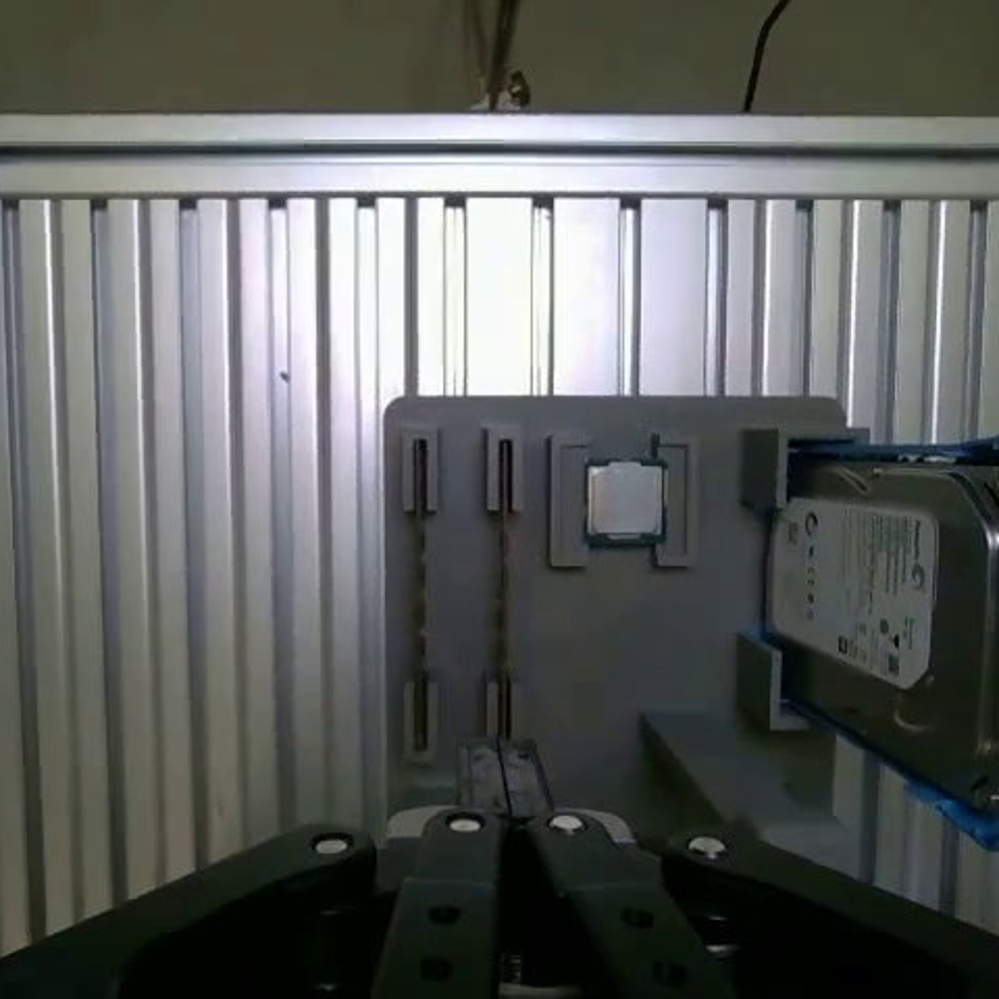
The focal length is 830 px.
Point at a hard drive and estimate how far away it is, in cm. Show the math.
Position in the image: (910, 633)
Edges: (904, 770), (925, 456)
Span in the image = √((925 − 904)² + (770 − 456)²) = 315 px
Physical span ≈ 10.3 cm
Distance from the camera = focal length × physical span / span in the image = 830 × 10.3 / 315 = 27.1 cm
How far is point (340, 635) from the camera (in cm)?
37.8
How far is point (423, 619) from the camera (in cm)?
36.8
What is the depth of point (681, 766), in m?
0.314
